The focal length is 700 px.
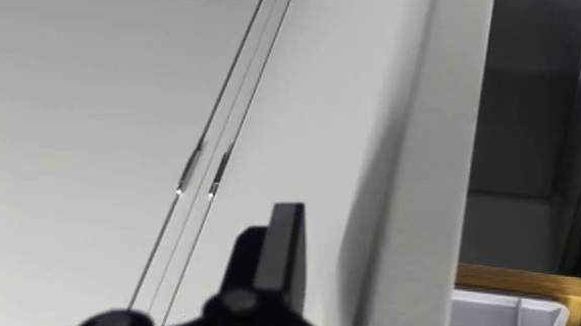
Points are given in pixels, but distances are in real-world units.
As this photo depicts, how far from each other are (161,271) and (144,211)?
0.288 feet

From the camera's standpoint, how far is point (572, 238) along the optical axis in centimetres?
100.9

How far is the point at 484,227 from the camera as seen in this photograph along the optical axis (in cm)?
145.4

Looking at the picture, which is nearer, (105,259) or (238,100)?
(105,259)

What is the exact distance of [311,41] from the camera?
967 millimetres

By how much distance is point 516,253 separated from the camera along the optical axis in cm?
141.1

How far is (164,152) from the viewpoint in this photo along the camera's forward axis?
89.2cm

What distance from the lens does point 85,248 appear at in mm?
828

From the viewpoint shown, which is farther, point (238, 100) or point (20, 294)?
point (238, 100)

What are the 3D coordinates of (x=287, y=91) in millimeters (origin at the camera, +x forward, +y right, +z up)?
(918, -2, 95)

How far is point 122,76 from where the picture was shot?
0.990 m

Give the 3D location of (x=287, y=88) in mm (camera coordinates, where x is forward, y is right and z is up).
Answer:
(923, -2, 99)

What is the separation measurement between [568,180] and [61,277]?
81.3 centimetres

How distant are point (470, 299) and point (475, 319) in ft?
0.073

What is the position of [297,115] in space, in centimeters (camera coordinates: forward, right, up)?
(89.0, 1.0, 6.1)

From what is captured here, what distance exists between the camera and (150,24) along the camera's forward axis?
1.047 m

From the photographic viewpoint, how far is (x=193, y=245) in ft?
2.625

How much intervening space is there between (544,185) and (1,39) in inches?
41.37

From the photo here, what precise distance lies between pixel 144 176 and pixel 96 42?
10.94 inches

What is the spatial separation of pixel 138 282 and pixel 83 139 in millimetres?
241
